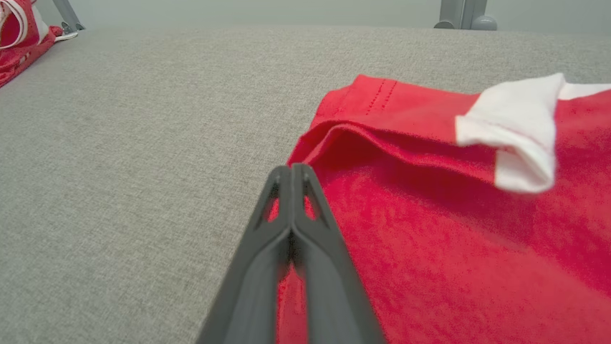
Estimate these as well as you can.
Input: what is distance between the point at (341, 53) and the point at (340, 78)
(Unit: centimetres) A rough figure will do. Leave out the unit.
Output: 4
Input: what is distance between the point at (155, 164) and the point at (139, 115)
(Unit: centimetres) A rough figure will do. Leave out the unit.
Output: 7
Input: what is distance between the point at (248, 134) and the point at (589, 44)
(Unit: centimetres) A rough figure will do. Leave out the unit.
Output: 25
Input: the depth at the point at (589, 44) (centimetres)? A rough figure will do. Leave out the unit.
Output: 26
Input: the depth at the point at (341, 53) (centimetres)? A rough figure will do. Leave out the unit.
Output: 29
Input: From where this photo was taken, how far away is the point at (139, 115) (centimetres)? A rough figure will do. Leave out the unit.
Output: 26
Input: Give the depth of the point at (466, 82) relative to the camera. (Unit: centimetres) A rough figure will do. Leave out the unit.
Output: 24
